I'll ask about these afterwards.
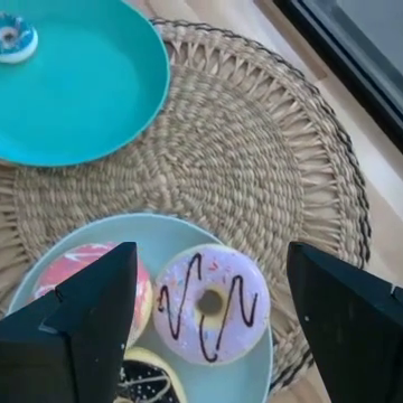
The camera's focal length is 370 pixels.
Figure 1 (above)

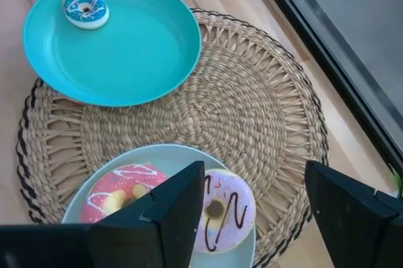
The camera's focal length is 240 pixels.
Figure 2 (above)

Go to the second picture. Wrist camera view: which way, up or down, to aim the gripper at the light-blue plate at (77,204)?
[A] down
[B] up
[A] down
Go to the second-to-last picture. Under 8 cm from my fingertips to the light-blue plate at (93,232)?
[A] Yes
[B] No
[B] No
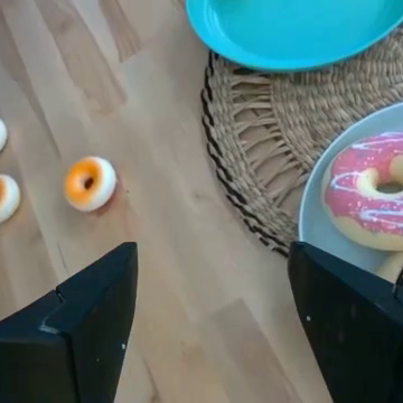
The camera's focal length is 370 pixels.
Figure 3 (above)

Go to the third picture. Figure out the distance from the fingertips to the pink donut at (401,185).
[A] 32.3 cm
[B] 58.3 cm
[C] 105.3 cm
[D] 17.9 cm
[D] 17.9 cm
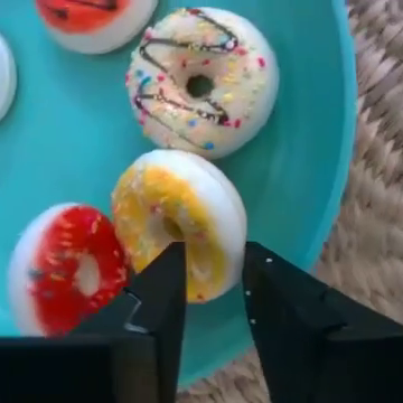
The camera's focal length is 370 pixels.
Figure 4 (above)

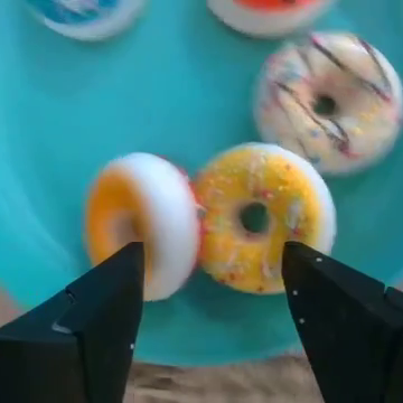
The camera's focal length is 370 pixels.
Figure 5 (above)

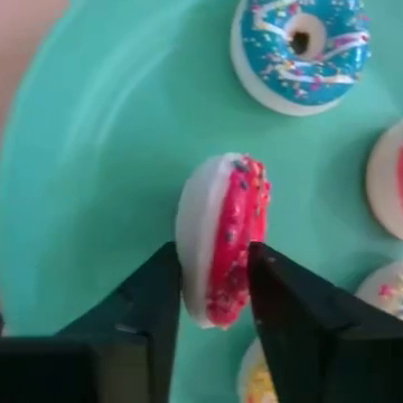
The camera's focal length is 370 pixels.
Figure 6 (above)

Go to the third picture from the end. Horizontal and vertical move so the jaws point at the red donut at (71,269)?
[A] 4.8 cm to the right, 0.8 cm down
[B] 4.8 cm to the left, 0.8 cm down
[B] 4.8 cm to the left, 0.8 cm down
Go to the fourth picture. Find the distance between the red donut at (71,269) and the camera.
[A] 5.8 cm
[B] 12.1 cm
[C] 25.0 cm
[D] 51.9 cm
[B] 12.1 cm
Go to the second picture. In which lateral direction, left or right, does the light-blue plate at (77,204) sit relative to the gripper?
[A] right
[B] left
[B] left
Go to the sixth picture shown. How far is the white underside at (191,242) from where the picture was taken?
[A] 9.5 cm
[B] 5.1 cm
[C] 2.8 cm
[A] 9.5 cm
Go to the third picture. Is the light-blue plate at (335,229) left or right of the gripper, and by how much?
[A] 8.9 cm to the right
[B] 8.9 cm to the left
[A] 8.9 cm to the right
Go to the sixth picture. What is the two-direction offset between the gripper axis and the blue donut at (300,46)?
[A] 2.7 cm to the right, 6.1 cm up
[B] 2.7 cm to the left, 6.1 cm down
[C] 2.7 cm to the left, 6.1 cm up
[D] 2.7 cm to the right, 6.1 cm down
[A] 2.7 cm to the right, 6.1 cm up
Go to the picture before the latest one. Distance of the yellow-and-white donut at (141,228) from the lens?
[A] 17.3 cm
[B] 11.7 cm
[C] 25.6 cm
[B] 11.7 cm
